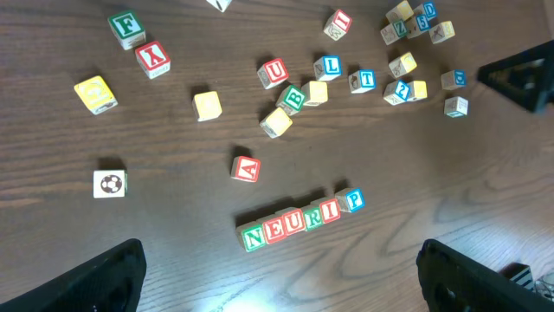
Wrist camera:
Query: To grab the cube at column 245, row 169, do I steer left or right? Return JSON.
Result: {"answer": "left"}
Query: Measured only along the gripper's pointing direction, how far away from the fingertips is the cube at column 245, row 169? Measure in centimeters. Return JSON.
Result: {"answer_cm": 26.0}
